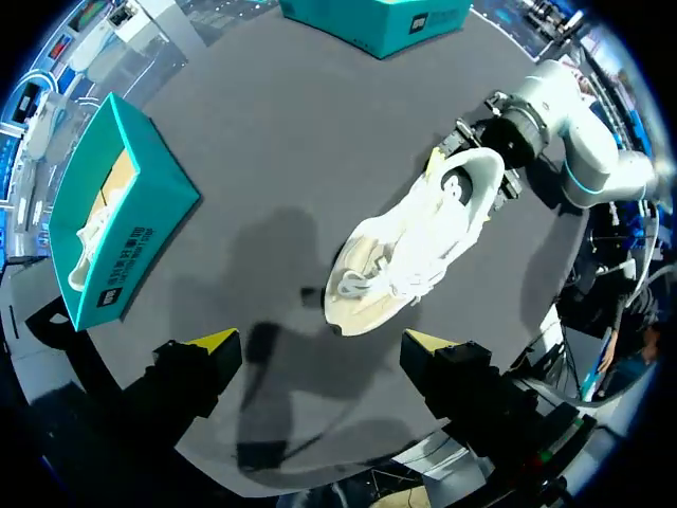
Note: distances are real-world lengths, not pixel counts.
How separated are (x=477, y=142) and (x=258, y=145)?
12.69 inches

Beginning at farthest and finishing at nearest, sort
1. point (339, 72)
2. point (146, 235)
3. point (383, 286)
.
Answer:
point (339, 72) > point (146, 235) > point (383, 286)

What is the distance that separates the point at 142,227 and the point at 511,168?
517mm

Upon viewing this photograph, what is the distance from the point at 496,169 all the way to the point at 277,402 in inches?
18.30

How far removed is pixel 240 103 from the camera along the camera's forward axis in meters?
0.31

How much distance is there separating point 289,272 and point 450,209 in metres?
0.22

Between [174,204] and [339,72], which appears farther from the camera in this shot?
[339,72]

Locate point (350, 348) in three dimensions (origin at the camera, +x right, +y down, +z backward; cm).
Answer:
(2.9, 14.0, -30.9)

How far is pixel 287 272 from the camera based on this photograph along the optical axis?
0.31 meters

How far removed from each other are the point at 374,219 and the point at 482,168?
0.516 ft

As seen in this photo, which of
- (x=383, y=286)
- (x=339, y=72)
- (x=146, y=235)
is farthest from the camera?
(x=339, y=72)

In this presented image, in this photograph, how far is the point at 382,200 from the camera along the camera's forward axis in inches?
11.94

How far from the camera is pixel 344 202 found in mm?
305

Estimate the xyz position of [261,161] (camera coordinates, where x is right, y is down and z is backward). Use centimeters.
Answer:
(-10.4, -13.9, -30.7)

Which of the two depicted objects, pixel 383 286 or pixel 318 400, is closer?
pixel 383 286

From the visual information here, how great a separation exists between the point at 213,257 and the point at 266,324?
0.13m

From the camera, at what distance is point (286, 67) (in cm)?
30.2

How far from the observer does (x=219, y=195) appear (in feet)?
1.02

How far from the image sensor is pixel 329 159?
0.30m

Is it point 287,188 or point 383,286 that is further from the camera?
point 287,188

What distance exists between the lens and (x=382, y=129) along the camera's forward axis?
0.988 ft

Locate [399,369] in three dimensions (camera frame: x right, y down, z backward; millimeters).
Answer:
(108, 183, -307)

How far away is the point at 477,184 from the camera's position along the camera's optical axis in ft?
0.79
